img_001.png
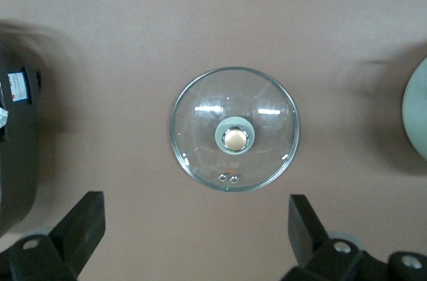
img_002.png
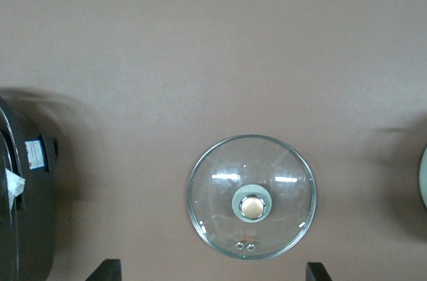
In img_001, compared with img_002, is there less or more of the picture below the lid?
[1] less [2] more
[2] more
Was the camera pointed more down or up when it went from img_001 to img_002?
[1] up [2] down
[1] up
